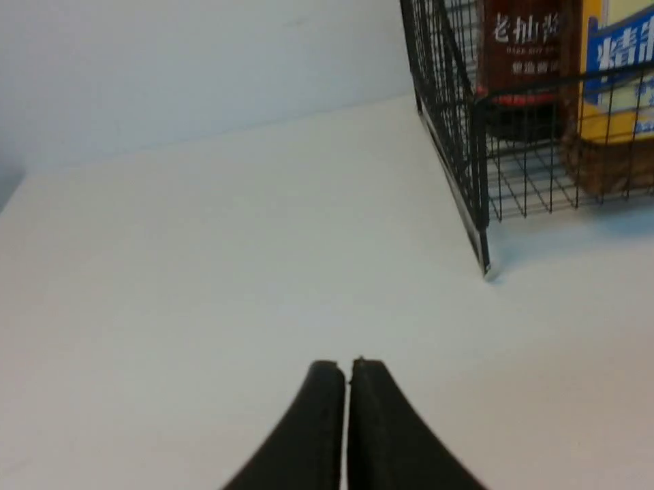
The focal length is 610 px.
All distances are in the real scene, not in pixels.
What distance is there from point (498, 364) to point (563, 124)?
0.510 feet

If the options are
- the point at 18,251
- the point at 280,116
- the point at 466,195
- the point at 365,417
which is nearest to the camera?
the point at 365,417

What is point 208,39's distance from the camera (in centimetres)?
52.8

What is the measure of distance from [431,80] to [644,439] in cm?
26.5

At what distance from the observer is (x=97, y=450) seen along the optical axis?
1.032 feet

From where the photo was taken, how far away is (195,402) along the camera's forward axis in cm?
32.9

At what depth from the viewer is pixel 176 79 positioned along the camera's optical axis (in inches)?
21.60

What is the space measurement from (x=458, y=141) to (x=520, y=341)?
121 mm

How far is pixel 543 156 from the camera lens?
0.448 metres

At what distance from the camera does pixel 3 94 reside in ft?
1.773

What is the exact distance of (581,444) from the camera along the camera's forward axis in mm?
269

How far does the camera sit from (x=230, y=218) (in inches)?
18.35

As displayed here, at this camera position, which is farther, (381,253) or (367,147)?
(367,147)

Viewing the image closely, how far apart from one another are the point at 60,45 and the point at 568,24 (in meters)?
0.402

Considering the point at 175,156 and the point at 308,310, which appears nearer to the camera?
the point at 308,310

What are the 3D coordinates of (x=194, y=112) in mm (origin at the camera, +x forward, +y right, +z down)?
(570, -122, -122)

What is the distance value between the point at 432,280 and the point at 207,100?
301 mm

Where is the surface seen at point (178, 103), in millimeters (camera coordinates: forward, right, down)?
(563, -135, -128)

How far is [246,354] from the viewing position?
0.349 meters

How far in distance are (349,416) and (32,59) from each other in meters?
0.523

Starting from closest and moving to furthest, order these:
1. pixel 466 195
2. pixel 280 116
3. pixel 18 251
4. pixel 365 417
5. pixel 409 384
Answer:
pixel 365 417, pixel 409 384, pixel 466 195, pixel 18 251, pixel 280 116

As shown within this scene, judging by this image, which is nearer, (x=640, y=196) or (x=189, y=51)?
(x=640, y=196)

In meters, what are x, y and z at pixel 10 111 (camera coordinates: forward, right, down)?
(0.552, -0.280, -0.119)
